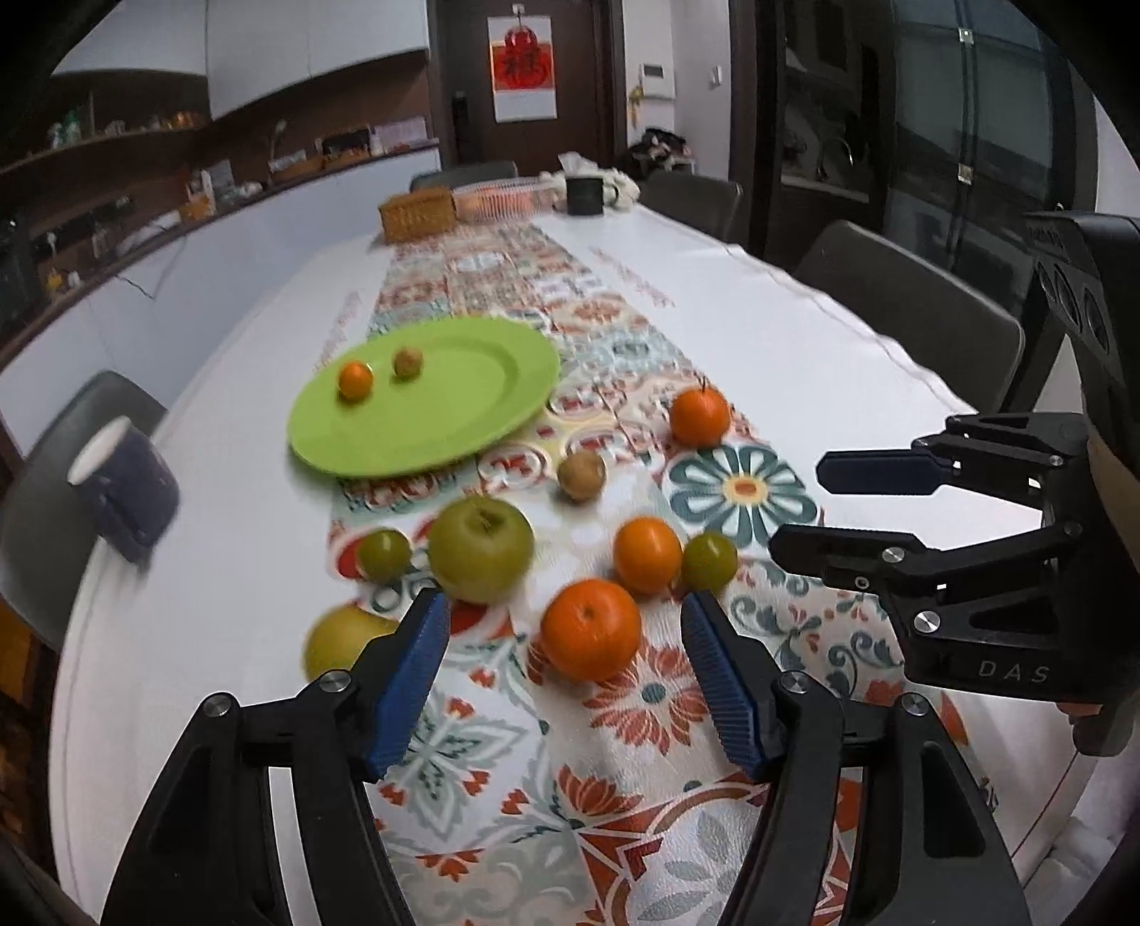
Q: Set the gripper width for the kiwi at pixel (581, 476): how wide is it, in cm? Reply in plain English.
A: The span of the kiwi at pixel (581, 476) from edge to edge is 2.7 centimetres.
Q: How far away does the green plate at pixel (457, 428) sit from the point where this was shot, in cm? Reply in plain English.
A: The camera sees the green plate at pixel (457, 428) at a depth of 29.2 centimetres.
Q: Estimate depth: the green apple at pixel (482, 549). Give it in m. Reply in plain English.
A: From where the picture was taken, the green apple at pixel (482, 549) is about 0.177 metres away.
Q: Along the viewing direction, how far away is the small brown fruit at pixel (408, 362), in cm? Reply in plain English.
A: The small brown fruit at pixel (408, 362) appears at a camera distance of 33.8 centimetres.
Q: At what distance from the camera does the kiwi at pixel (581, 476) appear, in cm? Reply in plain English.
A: The kiwi at pixel (581, 476) appears at a camera distance of 23.2 centimetres.
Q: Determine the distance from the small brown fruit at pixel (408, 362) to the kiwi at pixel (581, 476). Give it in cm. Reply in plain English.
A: Between the small brown fruit at pixel (408, 362) and the kiwi at pixel (581, 476), the distance is 19.9 centimetres.
